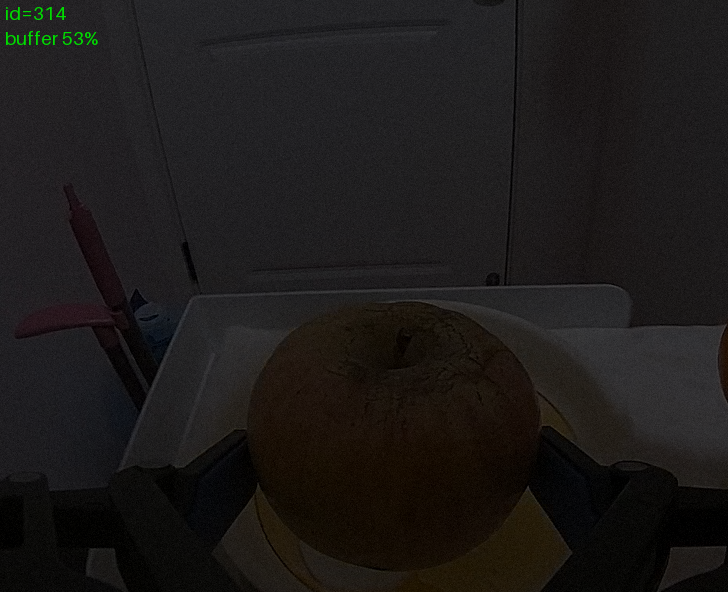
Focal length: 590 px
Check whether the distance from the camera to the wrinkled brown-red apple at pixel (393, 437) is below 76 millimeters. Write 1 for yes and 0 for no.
0
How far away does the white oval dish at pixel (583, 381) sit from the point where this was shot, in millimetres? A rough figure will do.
roughly 289 millimeters
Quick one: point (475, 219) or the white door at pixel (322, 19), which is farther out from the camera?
point (475, 219)
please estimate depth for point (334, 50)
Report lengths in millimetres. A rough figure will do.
roughly 1090 millimeters
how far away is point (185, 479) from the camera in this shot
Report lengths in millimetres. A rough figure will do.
roughly 109 millimeters
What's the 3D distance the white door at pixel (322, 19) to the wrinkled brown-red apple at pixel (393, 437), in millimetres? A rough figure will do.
roughly 1098 millimeters
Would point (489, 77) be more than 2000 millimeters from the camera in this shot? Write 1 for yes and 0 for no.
0
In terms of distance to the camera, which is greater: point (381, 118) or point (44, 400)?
point (381, 118)
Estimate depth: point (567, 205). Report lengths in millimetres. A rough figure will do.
roughly 1275 millimeters
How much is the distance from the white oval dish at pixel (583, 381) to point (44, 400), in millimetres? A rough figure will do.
roughly 877 millimeters
